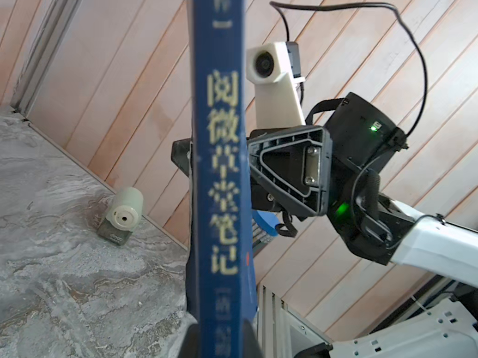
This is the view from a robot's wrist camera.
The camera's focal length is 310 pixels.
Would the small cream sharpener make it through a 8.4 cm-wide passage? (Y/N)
Y
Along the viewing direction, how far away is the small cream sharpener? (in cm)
54.2 cm
